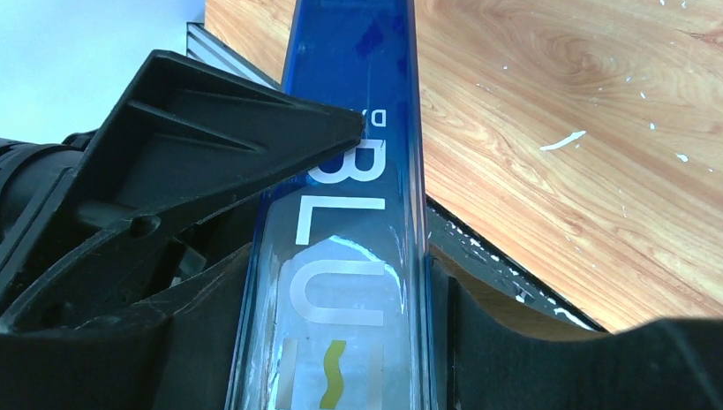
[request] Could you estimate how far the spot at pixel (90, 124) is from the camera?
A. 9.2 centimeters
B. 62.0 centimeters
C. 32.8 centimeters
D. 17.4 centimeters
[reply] B. 62.0 centimeters
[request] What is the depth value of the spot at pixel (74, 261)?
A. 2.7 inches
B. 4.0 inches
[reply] B. 4.0 inches
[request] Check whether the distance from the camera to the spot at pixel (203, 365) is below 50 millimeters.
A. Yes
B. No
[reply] B. No
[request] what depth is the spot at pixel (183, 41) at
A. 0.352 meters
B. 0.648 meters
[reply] B. 0.648 meters
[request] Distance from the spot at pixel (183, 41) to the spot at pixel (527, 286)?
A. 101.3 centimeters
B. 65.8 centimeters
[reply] B. 65.8 centimeters
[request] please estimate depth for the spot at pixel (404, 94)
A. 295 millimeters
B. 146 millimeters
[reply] B. 146 millimeters
